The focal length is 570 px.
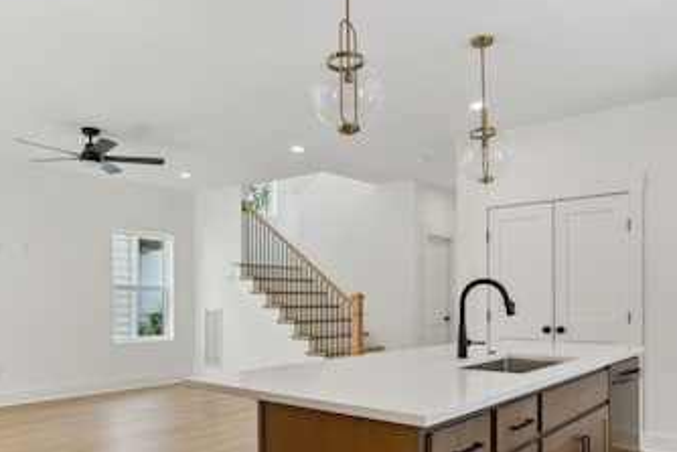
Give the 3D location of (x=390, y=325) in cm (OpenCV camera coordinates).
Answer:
(74, 143, 800)

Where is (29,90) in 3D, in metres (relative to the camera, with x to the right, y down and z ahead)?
(-2.32, -0.98, 4.56)

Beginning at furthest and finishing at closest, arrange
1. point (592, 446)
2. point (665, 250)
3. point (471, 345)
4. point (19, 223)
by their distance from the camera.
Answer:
point (19, 223) > point (665, 250) > point (471, 345) > point (592, 446)

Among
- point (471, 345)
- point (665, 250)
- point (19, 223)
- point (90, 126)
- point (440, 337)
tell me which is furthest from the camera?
point (440, 337)

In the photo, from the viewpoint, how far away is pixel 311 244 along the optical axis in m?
9.56

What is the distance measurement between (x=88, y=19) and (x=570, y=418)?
326 centimetres

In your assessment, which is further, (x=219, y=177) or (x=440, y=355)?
(x=219, y=177)

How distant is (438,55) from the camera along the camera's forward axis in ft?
12.6

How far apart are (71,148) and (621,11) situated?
5276 mm

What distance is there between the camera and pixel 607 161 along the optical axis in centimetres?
474

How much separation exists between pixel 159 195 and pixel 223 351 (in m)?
2.41

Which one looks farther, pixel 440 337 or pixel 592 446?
pixel 440 337

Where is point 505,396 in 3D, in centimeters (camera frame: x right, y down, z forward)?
(51, 53, 169)

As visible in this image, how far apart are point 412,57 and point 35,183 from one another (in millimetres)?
5211

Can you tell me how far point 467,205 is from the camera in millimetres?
5499

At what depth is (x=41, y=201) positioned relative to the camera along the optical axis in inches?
279

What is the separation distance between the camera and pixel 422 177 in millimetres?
7911

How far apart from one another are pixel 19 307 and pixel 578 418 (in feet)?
21.3

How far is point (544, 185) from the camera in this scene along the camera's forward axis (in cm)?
503

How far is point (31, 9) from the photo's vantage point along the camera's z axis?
10.9ft

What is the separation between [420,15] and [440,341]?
5.77 meters

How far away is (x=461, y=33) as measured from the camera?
3.54m

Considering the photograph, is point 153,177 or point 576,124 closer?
point 576,124
